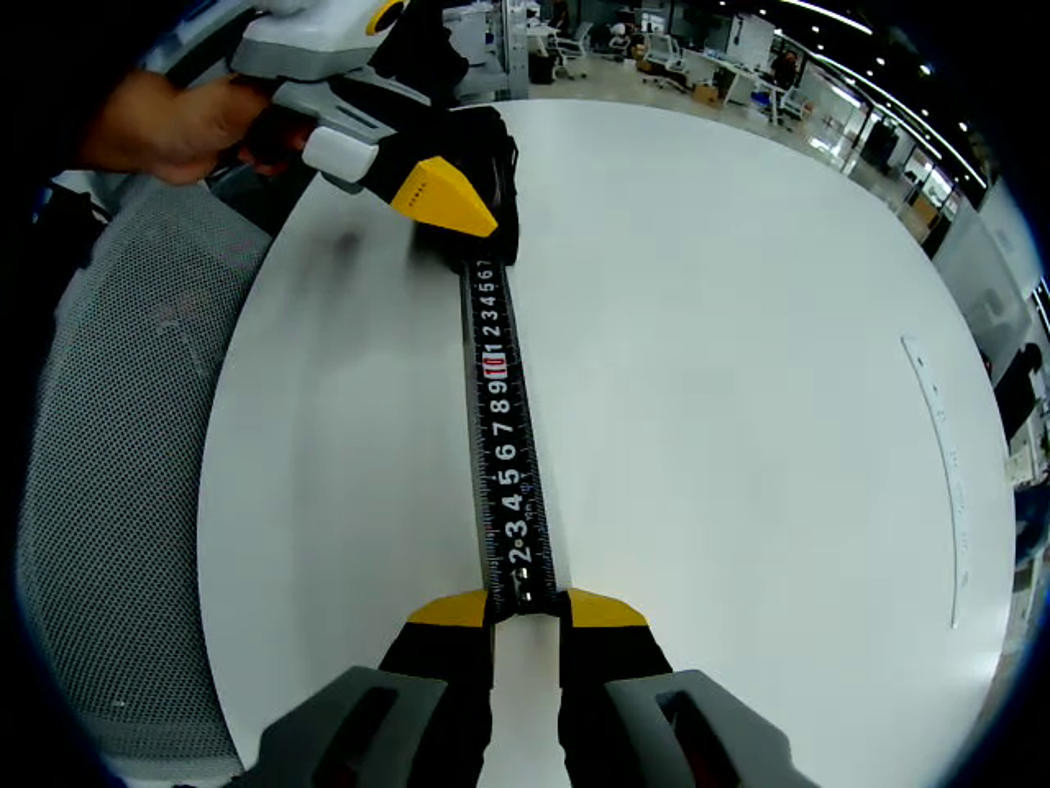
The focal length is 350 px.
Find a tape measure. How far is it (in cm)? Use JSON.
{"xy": [515, 540], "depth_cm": 11.1}
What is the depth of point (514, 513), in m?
0.115
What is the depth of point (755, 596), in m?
0.116
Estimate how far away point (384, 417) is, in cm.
15.2
